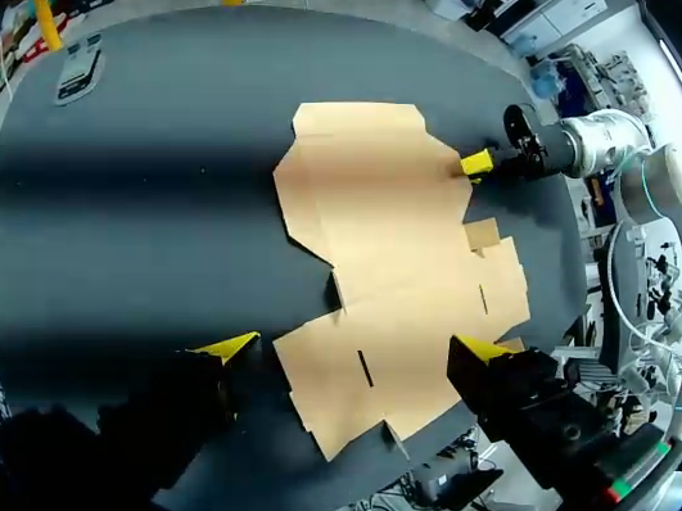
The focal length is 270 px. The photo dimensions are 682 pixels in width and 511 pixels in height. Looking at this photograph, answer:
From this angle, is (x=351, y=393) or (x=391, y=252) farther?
(x=391, y=252)

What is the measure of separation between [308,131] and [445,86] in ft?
0.934

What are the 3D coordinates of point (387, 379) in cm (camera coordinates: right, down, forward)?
(4.7, 13.1, 26.1)

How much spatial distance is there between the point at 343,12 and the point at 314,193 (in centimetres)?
193.1

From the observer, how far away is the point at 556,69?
7.054 ft

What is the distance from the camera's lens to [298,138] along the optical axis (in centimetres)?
25.9

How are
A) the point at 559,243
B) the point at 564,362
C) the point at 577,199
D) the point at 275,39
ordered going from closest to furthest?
1. the point at 275,39
2. the point at 559,243
3. the point at 564,362
4. the point at 577,199

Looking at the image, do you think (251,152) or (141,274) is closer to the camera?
(141,274)

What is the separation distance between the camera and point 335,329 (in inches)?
9.78

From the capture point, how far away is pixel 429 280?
0.970 feet

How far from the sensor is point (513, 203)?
1.280 feet

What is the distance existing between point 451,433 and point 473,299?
0.618ft

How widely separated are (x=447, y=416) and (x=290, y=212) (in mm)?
311

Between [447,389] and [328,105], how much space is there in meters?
0.368

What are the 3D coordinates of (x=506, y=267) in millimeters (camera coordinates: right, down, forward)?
(245, 21, 349)

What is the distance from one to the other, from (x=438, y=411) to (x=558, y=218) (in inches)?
19.63

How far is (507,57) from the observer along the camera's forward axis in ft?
7.399

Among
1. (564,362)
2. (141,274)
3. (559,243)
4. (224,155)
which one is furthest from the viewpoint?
(564,362)

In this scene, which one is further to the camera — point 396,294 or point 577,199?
point 577,199

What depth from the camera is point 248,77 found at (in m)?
0.249

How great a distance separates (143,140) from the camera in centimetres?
20.0

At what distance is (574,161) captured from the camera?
260 millimetres

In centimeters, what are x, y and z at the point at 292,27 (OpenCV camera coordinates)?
(-7.6, -32.1, 28.0)
